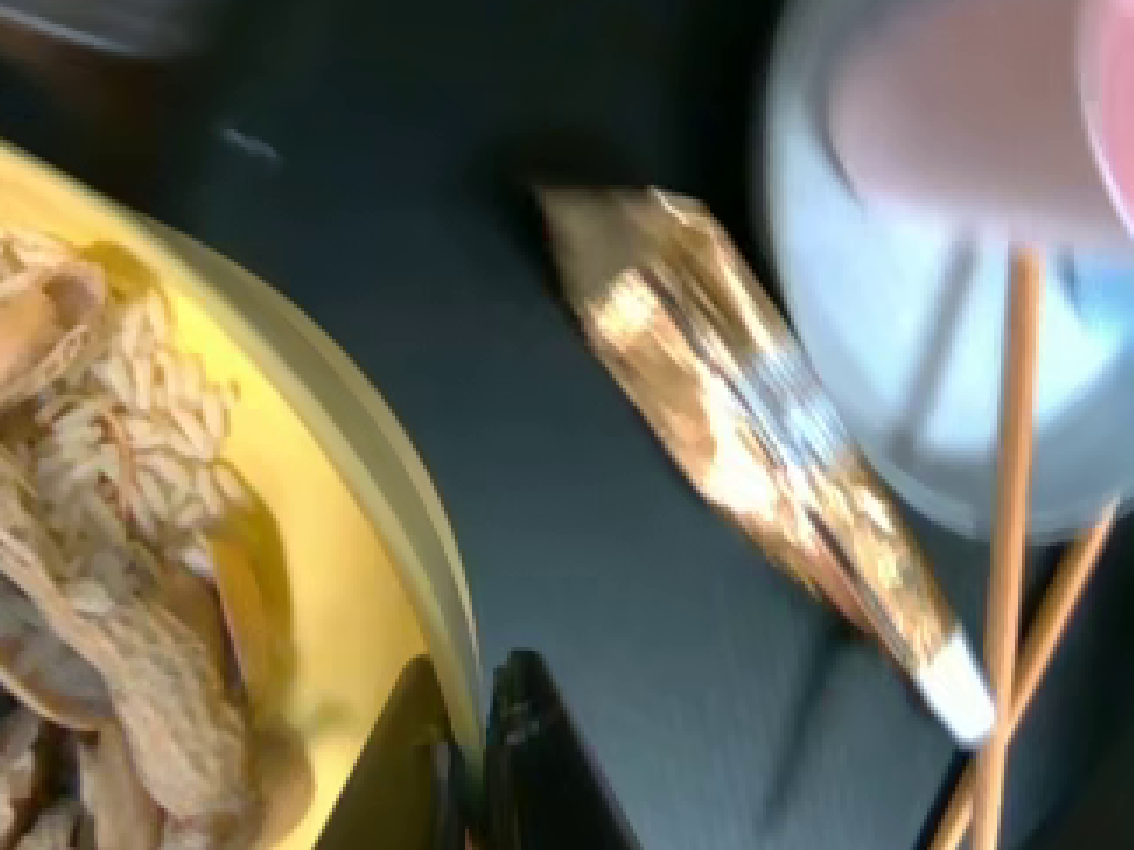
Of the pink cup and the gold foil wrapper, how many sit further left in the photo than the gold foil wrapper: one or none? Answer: None.
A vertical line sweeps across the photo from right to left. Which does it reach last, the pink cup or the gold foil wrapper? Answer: The gold foil wrapper.
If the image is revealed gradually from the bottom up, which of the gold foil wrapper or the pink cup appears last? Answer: The pink cup.
